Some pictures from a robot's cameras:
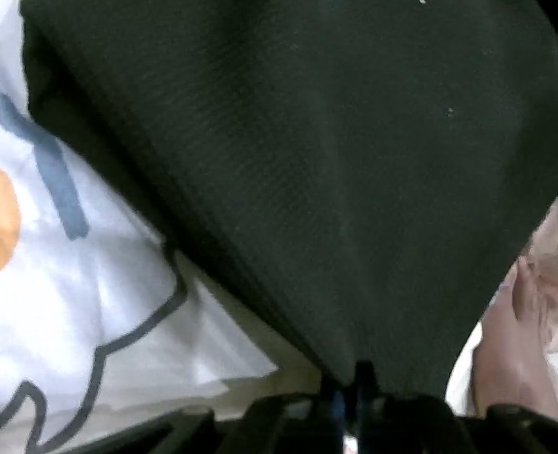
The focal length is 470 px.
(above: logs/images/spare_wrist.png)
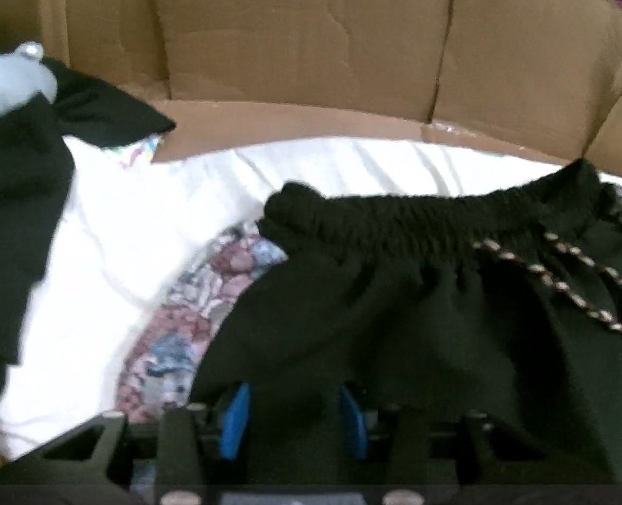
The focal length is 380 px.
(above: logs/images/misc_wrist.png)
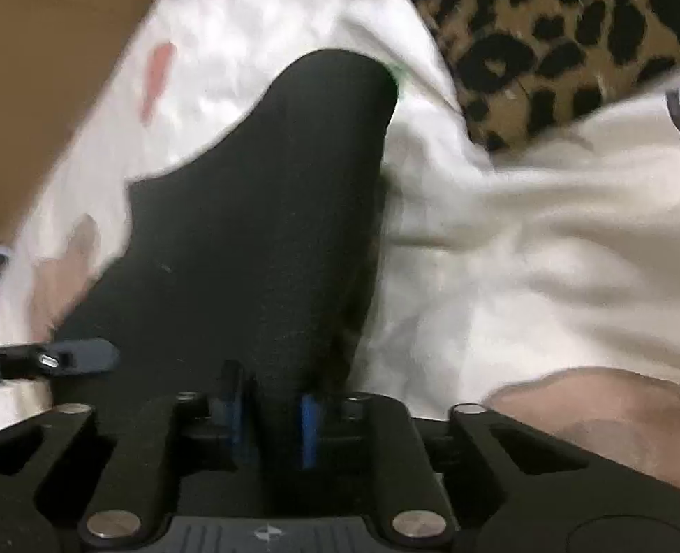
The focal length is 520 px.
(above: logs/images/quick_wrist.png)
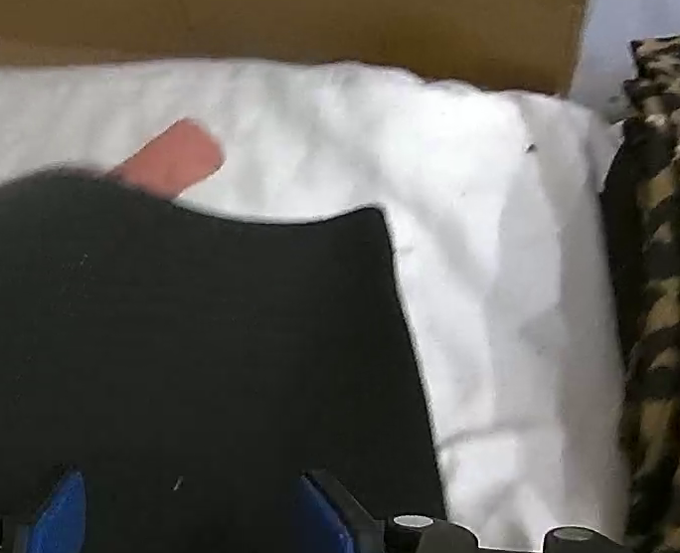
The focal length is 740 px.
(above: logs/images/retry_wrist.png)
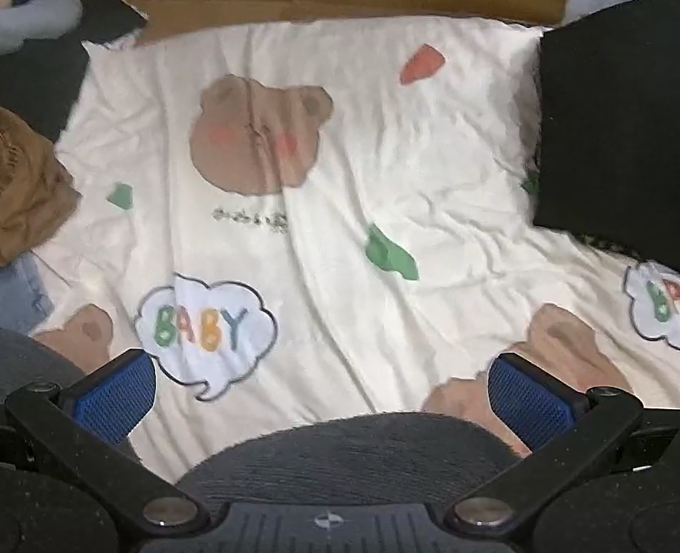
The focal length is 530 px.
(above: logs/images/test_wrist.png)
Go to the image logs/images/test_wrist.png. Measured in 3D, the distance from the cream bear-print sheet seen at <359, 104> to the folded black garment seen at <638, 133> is thirty-six centimetres.
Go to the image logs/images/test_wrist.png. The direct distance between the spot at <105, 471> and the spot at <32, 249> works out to seventy-two centimetres.
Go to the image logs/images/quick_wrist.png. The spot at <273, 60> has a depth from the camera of twenty-eight centimetres.
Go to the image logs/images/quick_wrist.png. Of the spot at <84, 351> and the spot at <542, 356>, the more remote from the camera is the spot at <84, 351>.
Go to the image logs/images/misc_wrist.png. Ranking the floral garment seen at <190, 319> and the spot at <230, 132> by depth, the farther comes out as the spot at <230, 132>.
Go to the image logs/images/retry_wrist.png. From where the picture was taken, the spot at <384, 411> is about twenty-four centimetres away.
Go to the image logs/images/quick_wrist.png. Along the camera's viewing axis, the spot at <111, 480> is six centimetres out.
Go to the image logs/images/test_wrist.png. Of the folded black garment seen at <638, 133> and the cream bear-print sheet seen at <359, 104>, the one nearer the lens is the folded black garment.
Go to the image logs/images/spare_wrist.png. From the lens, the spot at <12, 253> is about twelve centimetres away.
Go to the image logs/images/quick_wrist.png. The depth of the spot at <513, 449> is eight centimetres.
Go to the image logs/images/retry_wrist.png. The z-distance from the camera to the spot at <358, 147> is thirty-five centimetres.
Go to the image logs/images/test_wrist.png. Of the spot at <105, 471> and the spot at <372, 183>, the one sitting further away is the spot at <372, 183>.
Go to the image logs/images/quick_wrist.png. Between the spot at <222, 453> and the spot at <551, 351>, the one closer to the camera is the spot at <222, 453>.
